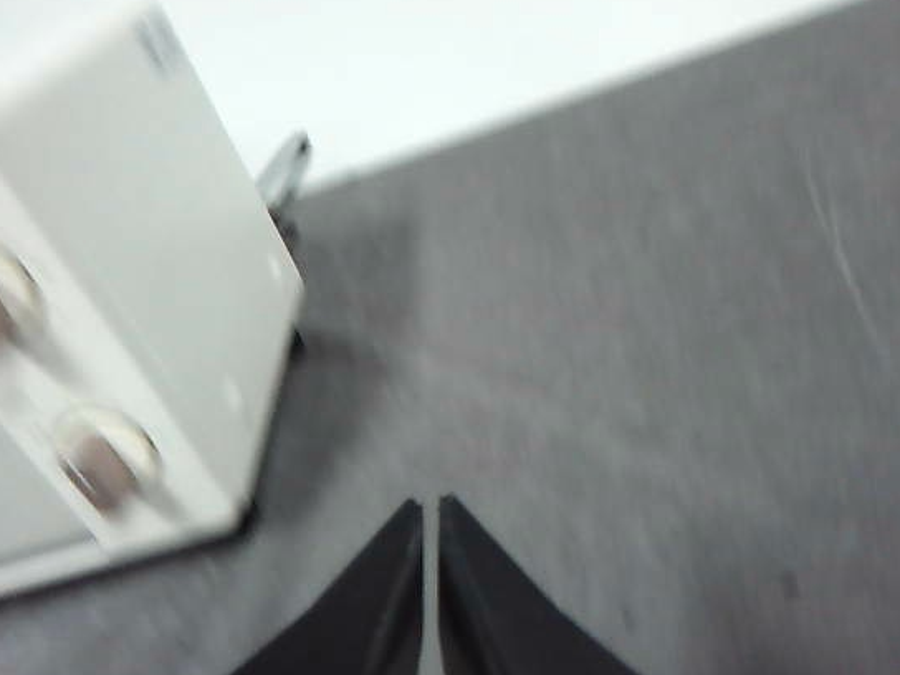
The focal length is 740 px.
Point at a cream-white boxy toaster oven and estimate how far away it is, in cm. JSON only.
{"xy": [95, 288], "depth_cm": 26.2}
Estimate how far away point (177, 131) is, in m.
0.368
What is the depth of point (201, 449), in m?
0.299
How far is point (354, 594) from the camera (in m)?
0.089
